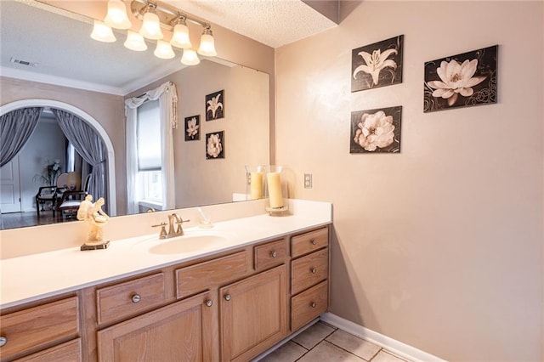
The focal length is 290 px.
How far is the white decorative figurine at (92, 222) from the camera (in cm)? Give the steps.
Edges: (90, 194), (94, 249)
Physical size ≈ 28.0 cm
Size in the image = √((94 - 90)² + (249 - 194)²) = 55 px
Distance from the camera = focal length · physical size / size in the image = 290 · 28.0 / 55 = 147.6 cm
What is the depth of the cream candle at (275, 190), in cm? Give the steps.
Edges: (273, 171), (277, 208)
Physical size ≈ 30.4 cm
Size in the image = √((277 - 273)² + (208 - 171)²) = 37 px
Distance from the camera = focal length · physical size / size in the image = 290 · 30.4 / 37 = 238.3 cm
